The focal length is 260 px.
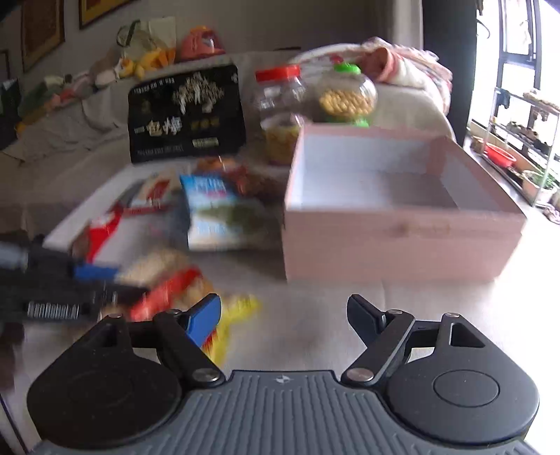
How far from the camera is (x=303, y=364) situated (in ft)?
0.492

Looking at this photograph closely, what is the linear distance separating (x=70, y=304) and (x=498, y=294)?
1.034 feet

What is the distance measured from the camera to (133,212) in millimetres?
292

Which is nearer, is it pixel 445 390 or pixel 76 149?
pixel 445 390

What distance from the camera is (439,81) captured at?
1.290 ft

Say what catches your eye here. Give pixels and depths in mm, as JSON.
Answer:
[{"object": "pink box", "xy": [403, 242], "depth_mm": 171}]

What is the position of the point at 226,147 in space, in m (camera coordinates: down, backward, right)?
(-0.152, -0.418, -0.095)

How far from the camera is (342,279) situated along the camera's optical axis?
0.197 metres

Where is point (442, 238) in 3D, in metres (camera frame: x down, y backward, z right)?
(0.001, -0.161, 0.113)

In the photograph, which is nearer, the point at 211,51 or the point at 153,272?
the point at 153,272

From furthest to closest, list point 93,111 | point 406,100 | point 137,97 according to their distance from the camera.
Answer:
point 93,111, point 137,97, point 406,100

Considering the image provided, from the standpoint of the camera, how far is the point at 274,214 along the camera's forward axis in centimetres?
26.3

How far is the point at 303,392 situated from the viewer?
50 mm

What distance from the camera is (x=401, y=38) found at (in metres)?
0.535

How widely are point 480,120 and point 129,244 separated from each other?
11.807 feet

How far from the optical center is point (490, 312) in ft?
0.507

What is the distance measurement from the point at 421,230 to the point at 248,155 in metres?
0.322

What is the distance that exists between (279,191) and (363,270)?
15.2 cm
